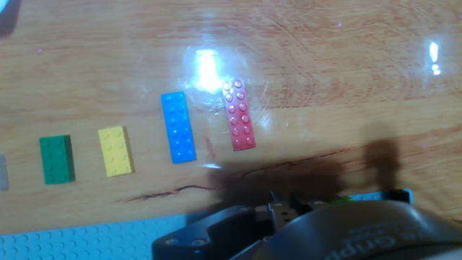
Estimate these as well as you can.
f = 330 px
open gripper how much for the yellow brick @ (112, 140)?
Answer:
Probably around 1.6 cm.
Do you know how wide the blue brick @ (175, 115) is?
Answer:
Around 1.6 cm, I'd say.
How long is the blue brick @ (175, 115) in actual size?
Answer:
I'd put the blue brick @ (175, 115) at 4.8 cm.
Length of the yellow brick @ (112, 140)?
Answer:
3.2 cm.
